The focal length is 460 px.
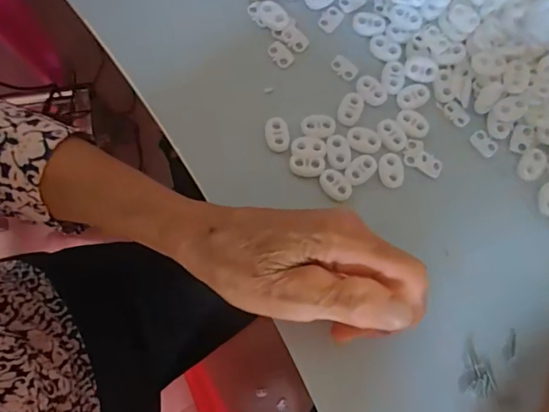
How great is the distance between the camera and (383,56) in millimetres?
304

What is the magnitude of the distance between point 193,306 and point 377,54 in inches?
12.94

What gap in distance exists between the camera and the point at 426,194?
291mm

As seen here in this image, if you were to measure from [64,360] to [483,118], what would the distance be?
1.145 feet

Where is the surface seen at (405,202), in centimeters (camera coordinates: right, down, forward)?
(8.4, -0.2, 29.1)

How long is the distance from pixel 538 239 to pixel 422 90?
0.393 ft

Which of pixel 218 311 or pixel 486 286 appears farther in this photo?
pixel 218 311

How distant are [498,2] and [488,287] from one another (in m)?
0.177

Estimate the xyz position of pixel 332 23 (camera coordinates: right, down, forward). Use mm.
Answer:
(39, -124, 312)

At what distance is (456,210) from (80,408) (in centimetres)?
32.1

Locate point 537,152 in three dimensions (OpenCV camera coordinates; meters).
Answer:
(0.170, -0.035, 0.293)

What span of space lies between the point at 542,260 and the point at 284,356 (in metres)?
0.911

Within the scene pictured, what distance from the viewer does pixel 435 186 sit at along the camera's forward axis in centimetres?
29.1

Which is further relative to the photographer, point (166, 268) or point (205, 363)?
point (205, 363)

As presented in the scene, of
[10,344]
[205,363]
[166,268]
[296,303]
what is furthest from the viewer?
[205,363]

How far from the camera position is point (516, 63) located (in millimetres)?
287

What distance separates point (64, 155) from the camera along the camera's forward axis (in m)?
0.275

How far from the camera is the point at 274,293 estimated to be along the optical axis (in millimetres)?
212

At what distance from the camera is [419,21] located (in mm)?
300

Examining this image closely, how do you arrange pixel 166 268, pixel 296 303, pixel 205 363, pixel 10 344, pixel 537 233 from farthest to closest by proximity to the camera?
pixel 205 363, pixel 166 268, pixel 10 344, pixel 537 233, pixel 296 303

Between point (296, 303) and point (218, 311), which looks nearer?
point (296, 303)

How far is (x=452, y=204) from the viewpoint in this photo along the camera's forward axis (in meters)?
0.291

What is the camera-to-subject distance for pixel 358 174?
11.37 inches
